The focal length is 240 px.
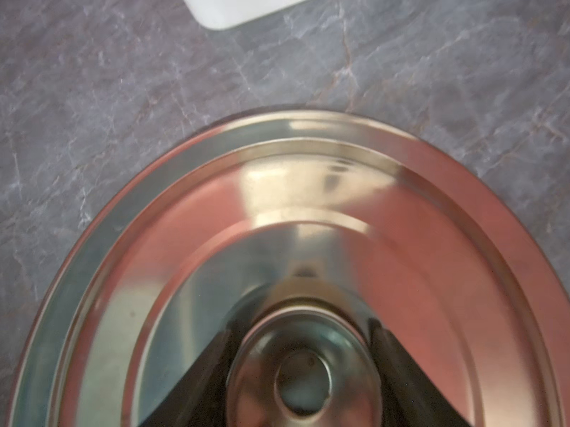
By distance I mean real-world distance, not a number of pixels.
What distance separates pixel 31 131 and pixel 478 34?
306mm

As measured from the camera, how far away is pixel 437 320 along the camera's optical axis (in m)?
0.122

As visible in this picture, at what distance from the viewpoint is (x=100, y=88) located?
0.177 meters

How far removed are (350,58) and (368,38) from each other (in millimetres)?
17

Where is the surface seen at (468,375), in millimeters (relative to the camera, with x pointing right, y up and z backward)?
(93, -76, -117)

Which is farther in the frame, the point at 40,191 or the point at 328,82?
the point at 40,191

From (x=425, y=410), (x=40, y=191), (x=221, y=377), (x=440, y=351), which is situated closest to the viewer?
(x=425, y=410)

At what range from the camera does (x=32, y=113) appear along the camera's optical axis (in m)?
0.185

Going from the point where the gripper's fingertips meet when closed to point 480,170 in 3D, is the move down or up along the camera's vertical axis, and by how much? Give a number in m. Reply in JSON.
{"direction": "up", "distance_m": 0.072}

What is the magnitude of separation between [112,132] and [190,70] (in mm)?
67

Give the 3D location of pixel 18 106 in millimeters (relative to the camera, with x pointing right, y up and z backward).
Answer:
(-194, 73, -188)

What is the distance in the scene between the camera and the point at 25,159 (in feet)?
0.600

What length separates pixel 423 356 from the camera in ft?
0.395

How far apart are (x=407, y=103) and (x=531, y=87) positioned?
0.069 meters

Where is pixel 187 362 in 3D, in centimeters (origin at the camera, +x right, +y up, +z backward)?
(-5.2, -7.5, -13.4)

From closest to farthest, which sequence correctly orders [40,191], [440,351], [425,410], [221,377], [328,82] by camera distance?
[425,410] → [221,377] → [440,351] → [328,82] → [40,191]

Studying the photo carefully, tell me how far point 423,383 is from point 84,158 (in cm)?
22.3

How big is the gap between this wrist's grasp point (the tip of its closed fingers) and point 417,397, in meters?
0.043

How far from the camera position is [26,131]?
0.606 feet

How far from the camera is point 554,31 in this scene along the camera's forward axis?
0.128 m

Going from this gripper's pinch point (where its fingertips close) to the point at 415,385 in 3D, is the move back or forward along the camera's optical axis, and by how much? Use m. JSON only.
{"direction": "back", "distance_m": 0.029}

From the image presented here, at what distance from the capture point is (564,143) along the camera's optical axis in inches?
4.83

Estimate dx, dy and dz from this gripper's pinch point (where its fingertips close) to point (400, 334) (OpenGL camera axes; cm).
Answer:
(5.4, -1.0, -2.7)

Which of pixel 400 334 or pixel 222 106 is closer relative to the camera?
pixel 400 334

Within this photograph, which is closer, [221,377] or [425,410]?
[425,410]

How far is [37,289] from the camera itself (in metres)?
0.173

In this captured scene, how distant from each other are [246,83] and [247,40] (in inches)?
1.13
